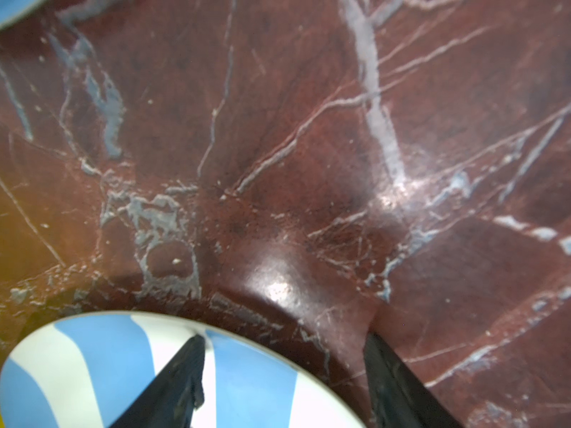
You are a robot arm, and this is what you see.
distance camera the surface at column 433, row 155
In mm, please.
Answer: 70
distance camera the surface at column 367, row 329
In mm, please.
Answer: 95
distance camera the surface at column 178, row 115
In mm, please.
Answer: 74
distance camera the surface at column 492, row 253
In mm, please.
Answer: 79
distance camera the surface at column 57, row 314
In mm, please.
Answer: 113
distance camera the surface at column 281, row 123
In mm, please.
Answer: 71
